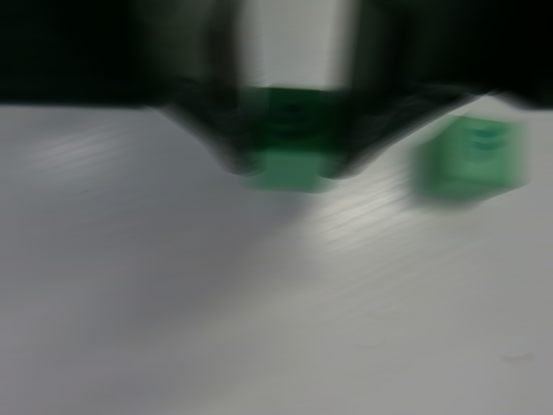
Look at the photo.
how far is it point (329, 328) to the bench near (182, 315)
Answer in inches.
2.6 inches
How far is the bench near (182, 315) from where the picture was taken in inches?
6.5 inches
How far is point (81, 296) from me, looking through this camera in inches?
6.4 inches
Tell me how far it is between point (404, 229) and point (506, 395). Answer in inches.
3.4 inches
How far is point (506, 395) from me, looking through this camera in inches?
6.6 inches
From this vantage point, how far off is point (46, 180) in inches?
6.8 inches
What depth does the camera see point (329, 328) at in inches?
6.6 inches
